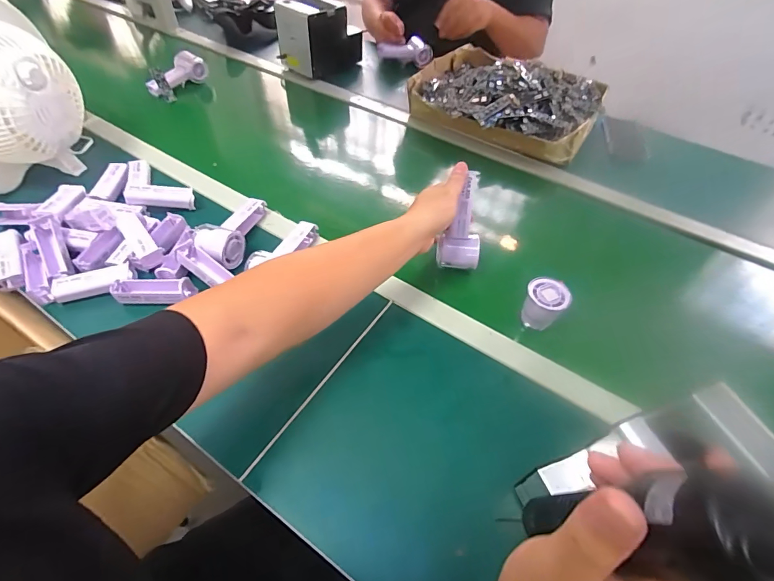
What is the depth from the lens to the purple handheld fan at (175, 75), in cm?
97.9
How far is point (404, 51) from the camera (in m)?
1.044
